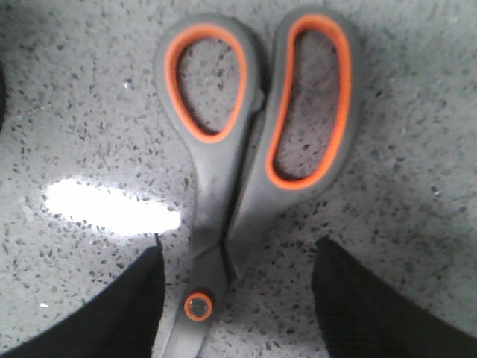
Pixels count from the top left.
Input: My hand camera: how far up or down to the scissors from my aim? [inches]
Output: 0.4 inches up.
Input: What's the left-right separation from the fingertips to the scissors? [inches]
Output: 0.1 inches to the left.
